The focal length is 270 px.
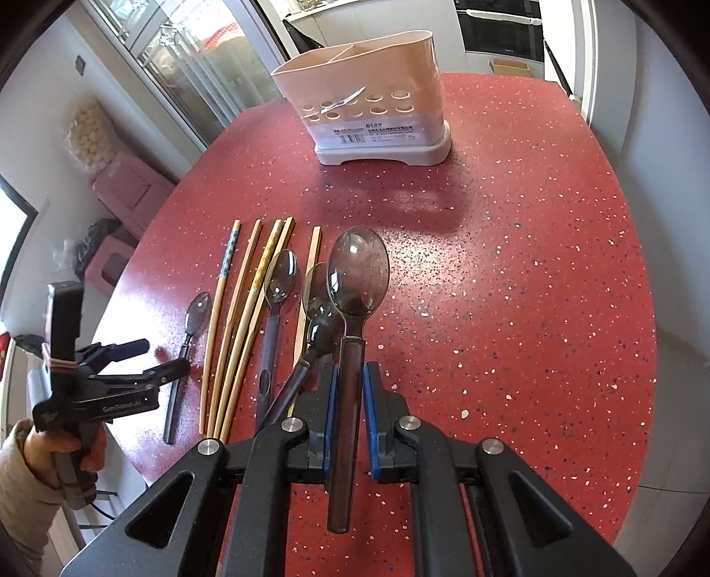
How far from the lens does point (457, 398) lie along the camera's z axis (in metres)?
0.146

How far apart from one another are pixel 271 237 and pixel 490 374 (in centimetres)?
22.1

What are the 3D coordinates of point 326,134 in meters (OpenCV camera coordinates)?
(-0.022, -0.175, 0.244)

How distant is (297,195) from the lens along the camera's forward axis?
278 millimetres

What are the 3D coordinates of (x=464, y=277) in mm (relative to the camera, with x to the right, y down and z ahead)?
(81, -18, 177)

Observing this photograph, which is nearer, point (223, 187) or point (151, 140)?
point (223, 187)

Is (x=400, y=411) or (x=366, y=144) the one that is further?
(x=366, y=144)

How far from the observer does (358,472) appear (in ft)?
0.476

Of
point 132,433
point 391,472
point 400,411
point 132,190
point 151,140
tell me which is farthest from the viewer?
point 132,190

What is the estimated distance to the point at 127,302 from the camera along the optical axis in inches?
13.24

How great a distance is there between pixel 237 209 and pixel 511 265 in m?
0.309

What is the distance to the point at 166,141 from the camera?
32.74 inches

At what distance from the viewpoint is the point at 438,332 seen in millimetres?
168

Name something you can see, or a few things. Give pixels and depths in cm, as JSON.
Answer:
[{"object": "holder", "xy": [364, 102], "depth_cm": 19.1}, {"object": "held spoon", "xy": [357, 275], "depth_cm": 12.9}]

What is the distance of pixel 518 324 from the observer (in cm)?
15.0

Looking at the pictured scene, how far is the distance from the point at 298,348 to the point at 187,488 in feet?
0.464

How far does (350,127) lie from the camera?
225 millimetres

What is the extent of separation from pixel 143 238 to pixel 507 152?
1.982 feet
